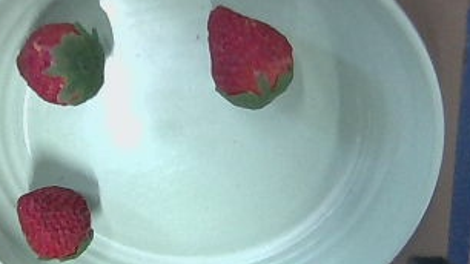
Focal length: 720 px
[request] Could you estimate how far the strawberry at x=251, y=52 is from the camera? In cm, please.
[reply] 25.1 centimeters
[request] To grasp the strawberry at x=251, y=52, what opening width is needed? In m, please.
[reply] 0.029 meters
